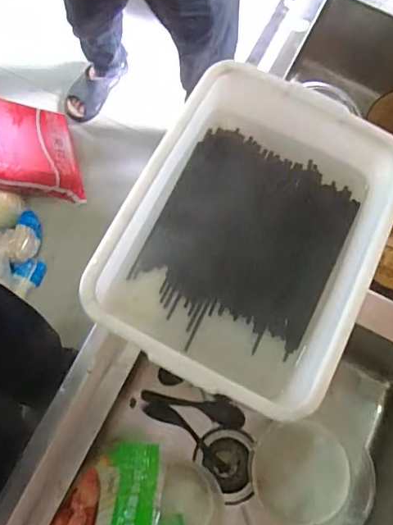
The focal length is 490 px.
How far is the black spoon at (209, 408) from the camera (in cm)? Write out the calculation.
Edges: (142, 390), (245, 423)
True size across the view ≈ 17.6 cm
Size in pixels = sqrt((245 - 142)^2 + (423 - 390)^2) = 108 px
Distance from the camera = focal length * true size / size in pixels = 490 * 17.6 / 108 = 79.9 cm
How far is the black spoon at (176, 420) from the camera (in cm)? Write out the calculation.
Edges: (147, 401), (229, 470)
True size across the view ≈ 17.6 cm
Size in pixels = sqrt((229 - 147)^2 + (470 - 401)^2) = 107 px
Distance from the camera = focal length * true size / size in pixels = 490 * 17.6 / 107 = 80.6 cm
